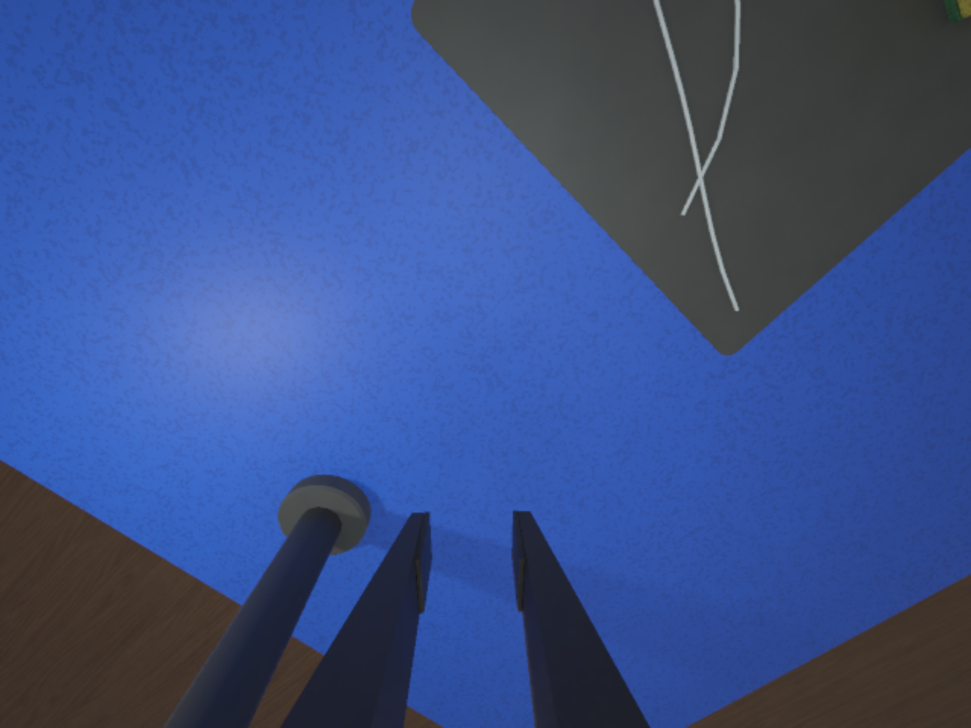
Gripper needs to face point (176, 187). What's the shift across and up/down (centimeters)? No need to be exact.
24 cm left, 12 cm up

Give me the fingertip distance to point (50, 247). Measure in centimeters. No need to be exact.
roughly 43 cm

State the lateral offset of point (84, 379) with respect to the gripper tips. Measure in centimeters. No need to be exact.
37 cm left

Is point (84, 379) beyond where the jaws end up after a 40 cm advance along their pointing direction? Answer yes or no.
no

